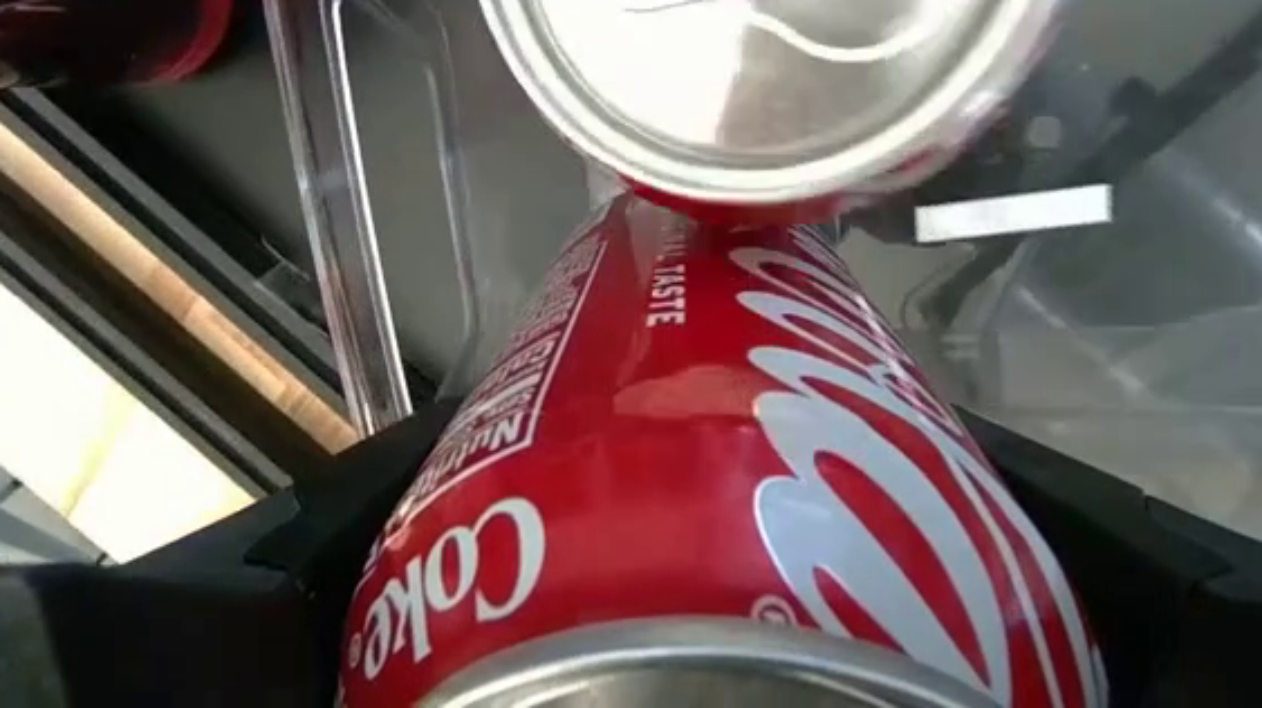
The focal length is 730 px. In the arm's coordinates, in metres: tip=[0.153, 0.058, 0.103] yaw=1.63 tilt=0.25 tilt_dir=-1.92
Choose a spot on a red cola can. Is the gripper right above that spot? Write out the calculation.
Red cola can: pixel (682, 507)
Where the gripper would land: (741, 292)
Offset right in the image ≈ 0.007 m (measured in the arm's xy plane; from this camera angle, the point appears left of the landing spot)
Offset up in the image ≈ 0.019 m (measured in the arm's xy plane; from this camera angle, the point appears below the landing spot)
Image right, in the arm's axes = (cos(yaw), sin(yaw)) = (cos(1.63), sin(1.63)) = (-0.059, 0.998)
Image up, in the arm's axes = (-sin(yaw), cos(yaw)) = (-0.998, -0.059)
Move = offset right × image right + offset up × image up = 0.007 × (-0.059, 0.998) + 0.019 × (-0.998, -0.059) = (-0.019, 0.006) m
Target = tip + move = (0.153, 0.058) + (-0.019, 0.006) = (0.134, 0.064) m
Length of the move = √((-0.019)² + 0.006²) = 0.01992 m
Lined up (within 0.02 m)? 0.01992 < 0.02, so yes
